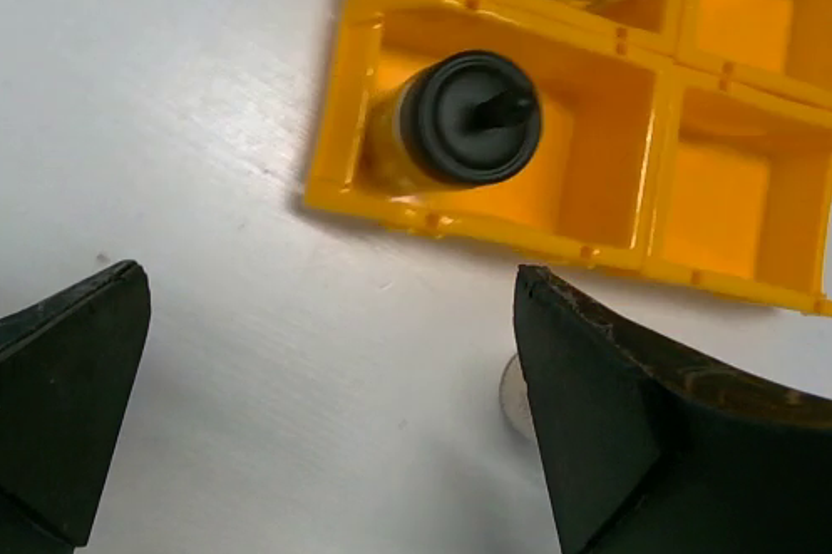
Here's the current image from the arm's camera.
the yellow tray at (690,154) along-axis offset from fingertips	233 mm
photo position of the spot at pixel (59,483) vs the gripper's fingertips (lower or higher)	lower
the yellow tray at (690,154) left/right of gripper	right
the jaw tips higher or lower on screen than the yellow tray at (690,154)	lower
